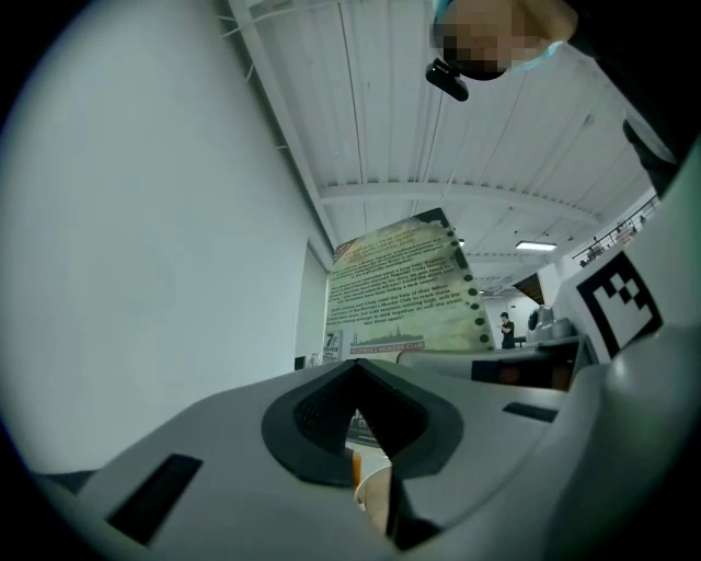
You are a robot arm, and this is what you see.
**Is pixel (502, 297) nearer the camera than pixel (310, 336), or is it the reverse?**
pixel (310, 336)

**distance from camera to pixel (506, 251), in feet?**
10.1 ft

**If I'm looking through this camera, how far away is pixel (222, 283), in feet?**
2.4 ft

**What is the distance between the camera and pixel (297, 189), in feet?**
5.4 ft

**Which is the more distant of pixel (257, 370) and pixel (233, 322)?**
pixel (257, 370)

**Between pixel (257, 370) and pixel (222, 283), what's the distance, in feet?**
2.1 ft

